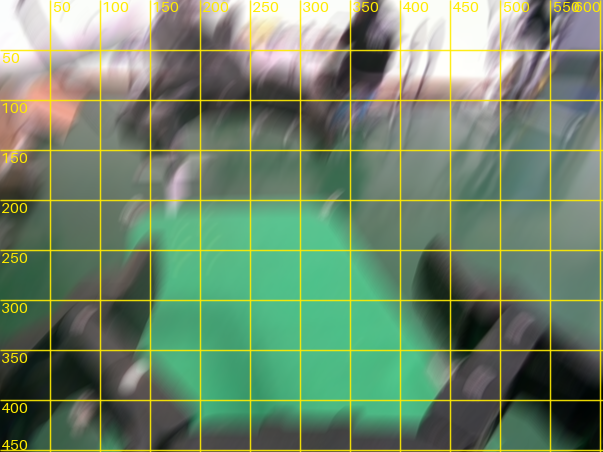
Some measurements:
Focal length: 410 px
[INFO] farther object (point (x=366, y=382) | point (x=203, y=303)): point (x=203, y=303)
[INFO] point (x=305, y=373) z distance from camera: 780 mm
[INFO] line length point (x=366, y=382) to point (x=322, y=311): 199 mm
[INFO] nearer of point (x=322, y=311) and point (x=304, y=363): point (x=304, y=363)
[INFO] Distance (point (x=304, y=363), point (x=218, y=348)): 176 mm
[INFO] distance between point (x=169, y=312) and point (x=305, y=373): 335 mm
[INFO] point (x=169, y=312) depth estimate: 892 mm
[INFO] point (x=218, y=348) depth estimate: 815 mm
